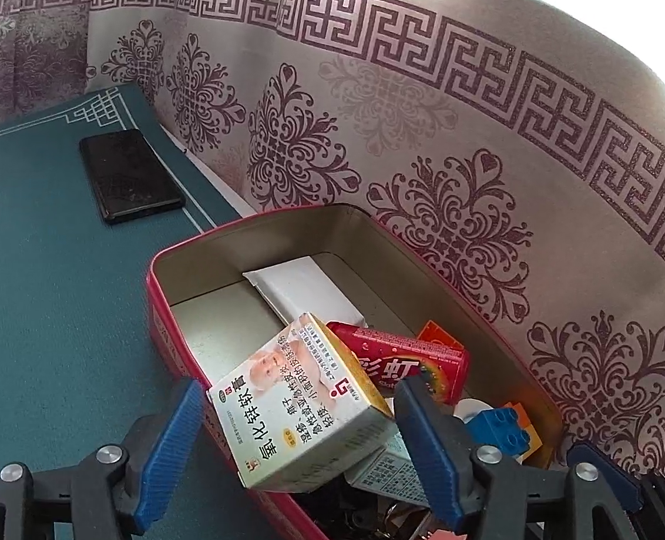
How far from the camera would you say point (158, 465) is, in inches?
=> Roughly 2.7 in.
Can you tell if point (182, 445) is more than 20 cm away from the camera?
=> no
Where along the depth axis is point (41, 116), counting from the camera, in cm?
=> Around 34.3 cm.
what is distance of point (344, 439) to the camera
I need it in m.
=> I'd say 0.104 m.
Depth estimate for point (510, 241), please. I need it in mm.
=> The camera is 218 mm from point (510, 241).
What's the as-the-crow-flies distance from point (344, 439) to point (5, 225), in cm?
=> Straight line: 32.3 cm.
